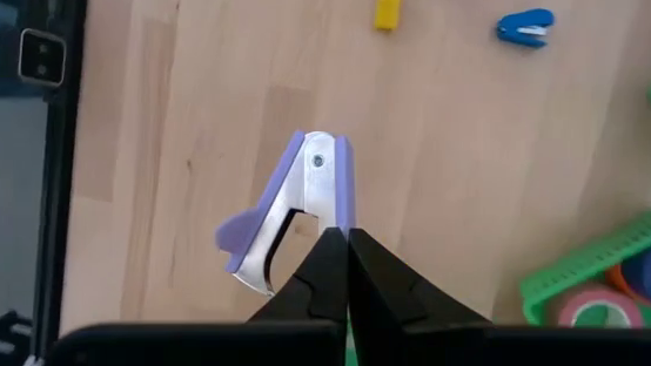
From the lens, the lilac staple remover at pixel <289, 211> is about 4.8 in away.
The distance from the camera to the point at <456, 286> comes out to 13.5 in.
The camera depth at the point at <88, 75> is 14.0 in.
Seen from the camera, the point at <427, 237> lies at a depth of 13.4 in.
The distance from the point at <196, 252> to the lilac staple remover at pixel <289, 211> is 10.8 in.
The depth of the point at <109, 31> is 13.8 in.
The 3D distance between the point at <456, 286> and the point at <579, 75> comes to 8.0 in.
